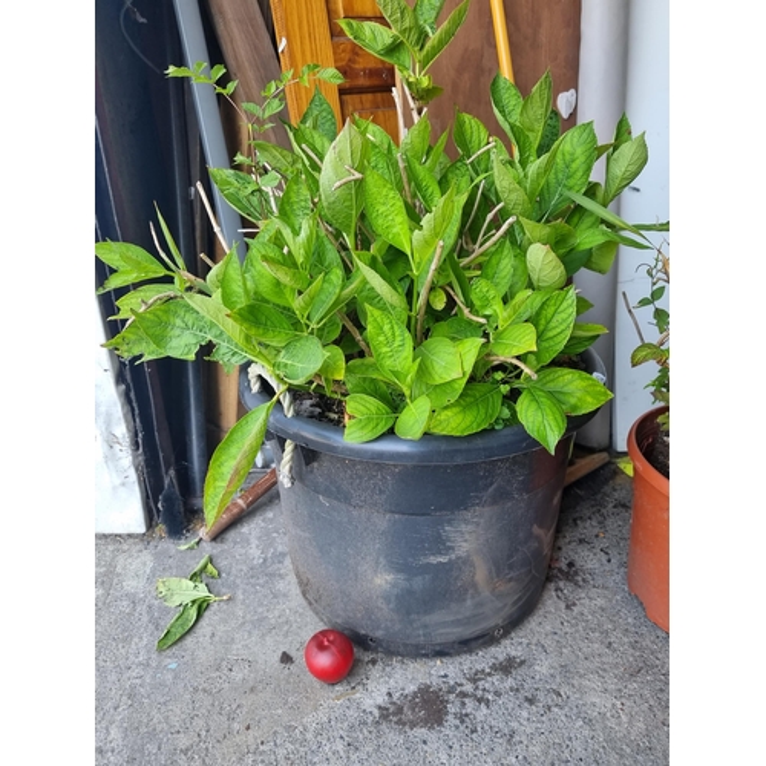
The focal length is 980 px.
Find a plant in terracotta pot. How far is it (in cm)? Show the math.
Pixel: (653, 460)
Edges: (650, 616), (659, 248)
Apparent size = sqrt((659 - 650)^2 + (616 - 248)^2) = 368 px
Real size: about 55.8 cm
Distance = focal length * real size / apparent size = 980 * 55.8 / 368 = 148.6 cm
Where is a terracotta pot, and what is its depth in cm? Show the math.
Pixel: (648, 524)
Edges: (645, 412), (656, 624)
Apparent size = sqrt((656 - 645)^2 + (624 - 412)^2) = 212 px
Real size: about 32.0 cm
Distance = focal length * real size / apparent size = 980 * 32.0 / 212 = 147.9 cm
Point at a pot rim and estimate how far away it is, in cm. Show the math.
Pixel: (408, 446)
Edges: (242, 403), (579, 428)
Apparent size = sqrt((579 - 242)^2 + (428 - 403)^2) = 338 px
Real size: about 42.9 cm
Distance = focal length * real size / apparent size = 980 * 42.9 / 338 = 124.4 cm
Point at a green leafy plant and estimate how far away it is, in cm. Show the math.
Pixel: (662, 330)
Edges: (656, 250), (665, 432)
Apparent size = sqrt((665 - 656)^2 + (432 - 250)^2) = 182 px
Real size: about 27.5 cm
Distance = focal length * real size / apparent size = 980 * 27.5 / 182 = 148.1 cm
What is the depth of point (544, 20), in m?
1.687
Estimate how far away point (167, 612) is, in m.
1.584
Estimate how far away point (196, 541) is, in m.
1.732
